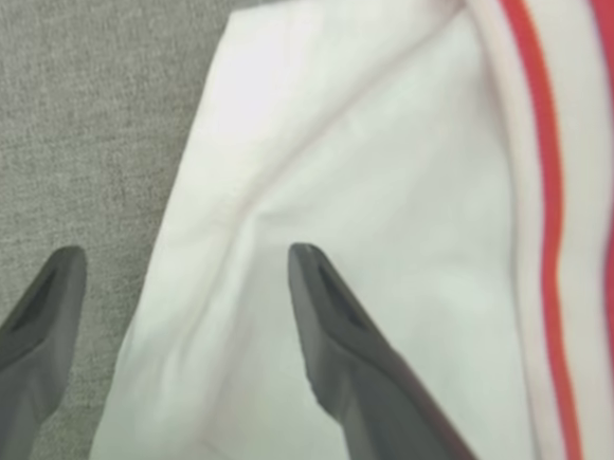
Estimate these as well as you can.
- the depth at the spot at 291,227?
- 111mm
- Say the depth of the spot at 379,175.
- 114mm
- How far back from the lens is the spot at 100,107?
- 114mm
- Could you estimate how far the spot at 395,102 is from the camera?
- 113mm
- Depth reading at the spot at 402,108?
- 114mm
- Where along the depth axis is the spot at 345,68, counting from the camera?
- 118mm
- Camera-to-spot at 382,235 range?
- 116mm
